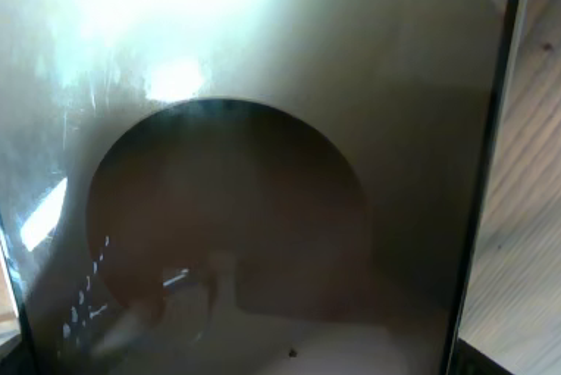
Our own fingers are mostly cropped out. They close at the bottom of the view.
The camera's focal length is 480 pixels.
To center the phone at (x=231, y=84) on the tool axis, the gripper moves 0.2 centimetres left and 5.4 centimetres up.
